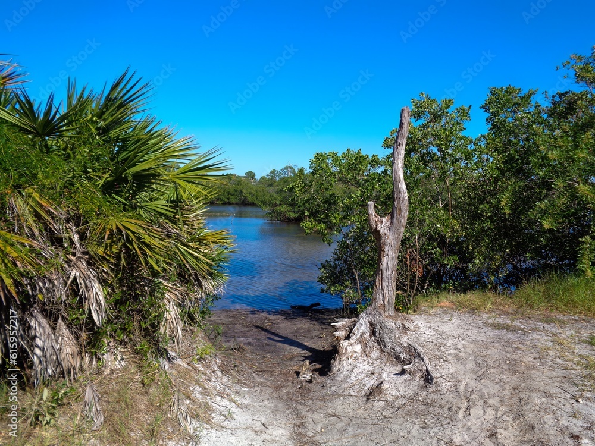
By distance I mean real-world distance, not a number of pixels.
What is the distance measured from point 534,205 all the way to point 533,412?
5.56 m

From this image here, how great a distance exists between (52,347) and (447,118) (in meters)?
8.94

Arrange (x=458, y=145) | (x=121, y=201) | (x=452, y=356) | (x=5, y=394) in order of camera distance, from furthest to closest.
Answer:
(x=458, y=145) > (x=452, y=356) > (x=121, y=201) > (x=5, y=394)

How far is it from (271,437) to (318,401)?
46.8 inches

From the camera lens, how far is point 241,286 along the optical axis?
55.2 ft

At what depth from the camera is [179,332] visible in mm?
5949

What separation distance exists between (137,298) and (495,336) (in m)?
5.30

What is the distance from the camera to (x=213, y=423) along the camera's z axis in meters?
5.18

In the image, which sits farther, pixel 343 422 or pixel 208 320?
pixel 208 320

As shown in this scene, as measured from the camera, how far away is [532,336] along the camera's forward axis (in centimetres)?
681

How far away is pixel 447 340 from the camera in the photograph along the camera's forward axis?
6781mm

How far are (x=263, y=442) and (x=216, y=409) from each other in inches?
31.8

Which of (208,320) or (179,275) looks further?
(208,320)

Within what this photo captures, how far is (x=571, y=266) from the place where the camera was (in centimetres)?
959

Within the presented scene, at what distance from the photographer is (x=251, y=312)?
508 inches

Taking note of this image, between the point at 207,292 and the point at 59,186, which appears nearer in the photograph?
the point at 59,186

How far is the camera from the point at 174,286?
242 inches

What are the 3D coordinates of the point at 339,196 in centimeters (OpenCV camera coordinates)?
(103, -65, 1088)

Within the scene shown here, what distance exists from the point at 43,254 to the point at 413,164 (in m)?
7.59

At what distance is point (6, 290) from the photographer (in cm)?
413

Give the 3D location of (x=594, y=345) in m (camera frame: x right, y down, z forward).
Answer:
(4.25, 1.75, 6.36)

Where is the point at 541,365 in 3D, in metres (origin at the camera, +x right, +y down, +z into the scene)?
(3.24, 1.89, 5.91)

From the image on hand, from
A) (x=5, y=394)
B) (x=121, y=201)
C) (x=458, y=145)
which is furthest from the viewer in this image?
(x=458, y=145)
